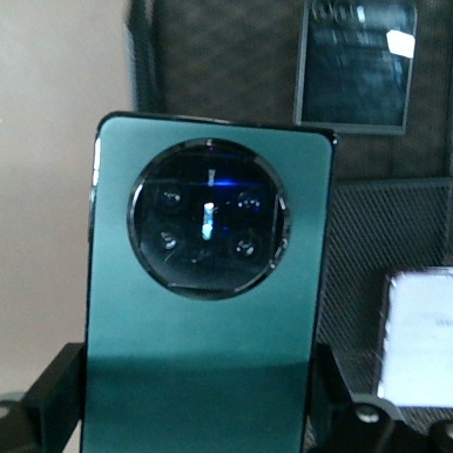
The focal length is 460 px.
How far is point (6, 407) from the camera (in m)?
0.112
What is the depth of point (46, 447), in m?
0.117
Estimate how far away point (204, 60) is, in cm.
35.8
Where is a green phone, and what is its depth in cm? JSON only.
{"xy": [208, 209], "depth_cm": 13.0}
